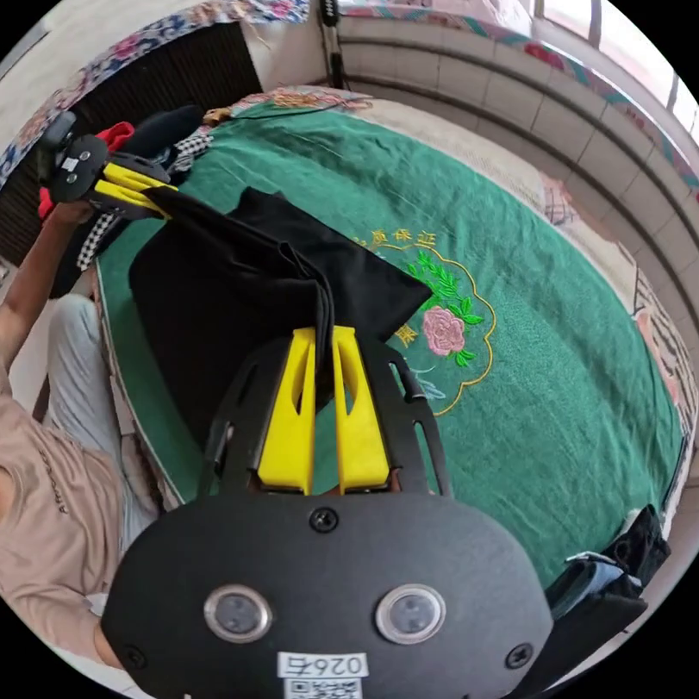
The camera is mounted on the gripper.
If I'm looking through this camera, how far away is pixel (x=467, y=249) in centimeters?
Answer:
42.2 centimeters.
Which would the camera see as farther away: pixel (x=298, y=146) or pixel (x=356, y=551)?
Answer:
Pixel (x=298, y=146).
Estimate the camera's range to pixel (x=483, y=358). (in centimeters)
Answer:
36.6 centimeters.
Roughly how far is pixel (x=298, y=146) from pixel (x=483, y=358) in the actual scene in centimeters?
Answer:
75.2 centimeters.
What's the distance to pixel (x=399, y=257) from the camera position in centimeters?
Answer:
42.7 centimeters.
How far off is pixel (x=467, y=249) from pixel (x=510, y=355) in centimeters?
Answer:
21.8 centimeters.
